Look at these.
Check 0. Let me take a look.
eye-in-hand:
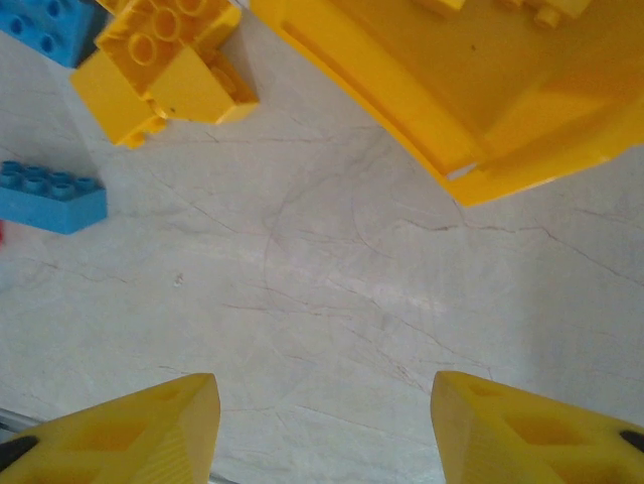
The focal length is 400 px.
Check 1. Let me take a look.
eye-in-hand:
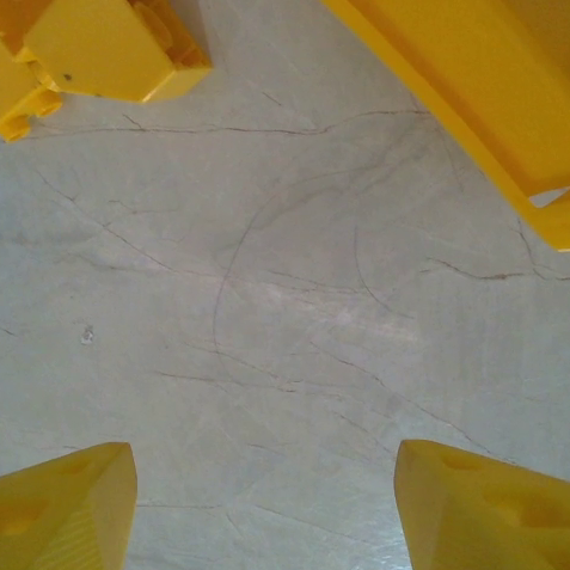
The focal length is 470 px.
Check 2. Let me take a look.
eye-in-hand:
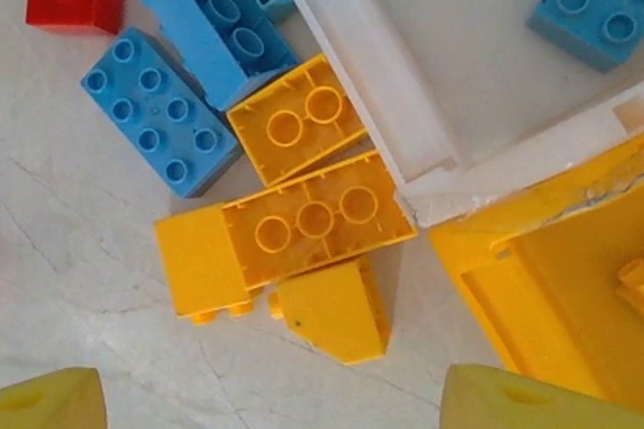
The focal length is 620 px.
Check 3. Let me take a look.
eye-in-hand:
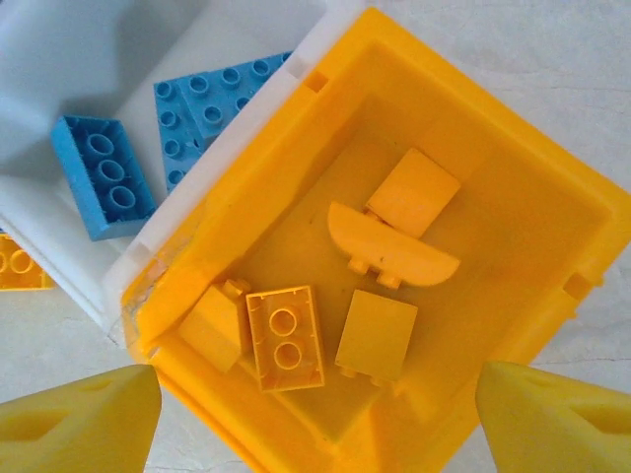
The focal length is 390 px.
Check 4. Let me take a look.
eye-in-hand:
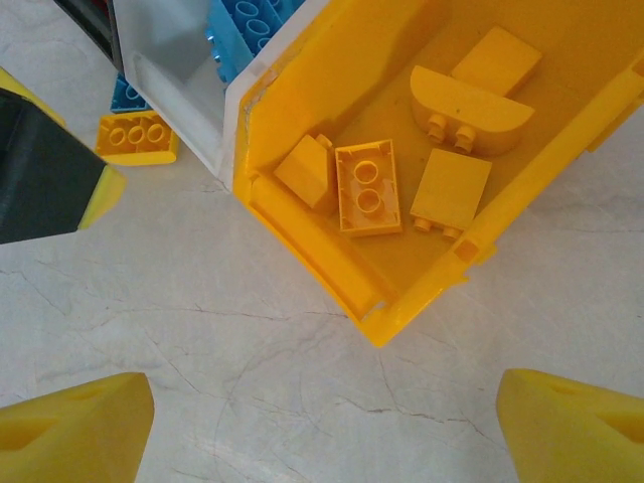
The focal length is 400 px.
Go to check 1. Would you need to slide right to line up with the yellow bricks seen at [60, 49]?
No
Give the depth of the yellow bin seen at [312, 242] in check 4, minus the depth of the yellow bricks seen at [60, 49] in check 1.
8.3cm
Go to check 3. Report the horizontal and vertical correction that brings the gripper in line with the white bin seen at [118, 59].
Left 10.5cm / up 6.7cm
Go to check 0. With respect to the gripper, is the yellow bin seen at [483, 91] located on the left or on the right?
Right
